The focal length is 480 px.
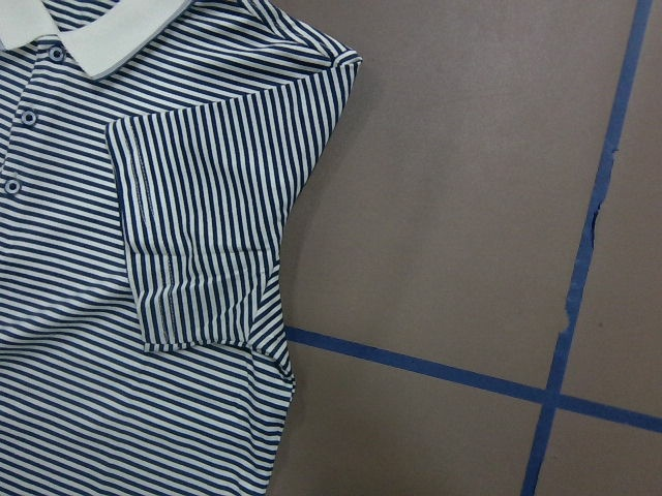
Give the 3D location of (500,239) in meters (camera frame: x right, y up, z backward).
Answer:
(0.115, 0.005, -0.328)

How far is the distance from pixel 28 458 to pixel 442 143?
0.357 m

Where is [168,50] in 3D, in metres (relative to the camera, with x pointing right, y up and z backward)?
(-0.116, 0.139, -0.339)

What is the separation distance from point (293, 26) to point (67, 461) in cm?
33.9

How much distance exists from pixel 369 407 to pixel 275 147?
19.0 centimetres

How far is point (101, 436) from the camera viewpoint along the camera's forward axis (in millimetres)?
323

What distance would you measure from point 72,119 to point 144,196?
77mm

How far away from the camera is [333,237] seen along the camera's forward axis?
0.332m

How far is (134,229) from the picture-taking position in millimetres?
322

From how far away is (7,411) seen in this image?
1.066ft

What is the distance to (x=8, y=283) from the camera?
1.082 feet

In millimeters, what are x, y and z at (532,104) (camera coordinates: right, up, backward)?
(138, 98, -331)

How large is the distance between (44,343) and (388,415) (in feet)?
0.789

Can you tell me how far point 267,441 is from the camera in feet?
1.046

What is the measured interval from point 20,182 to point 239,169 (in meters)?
0.154

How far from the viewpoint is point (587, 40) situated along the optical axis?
0.332 m

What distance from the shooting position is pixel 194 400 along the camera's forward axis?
0.324 meters

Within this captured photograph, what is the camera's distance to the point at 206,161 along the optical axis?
1.092 feet
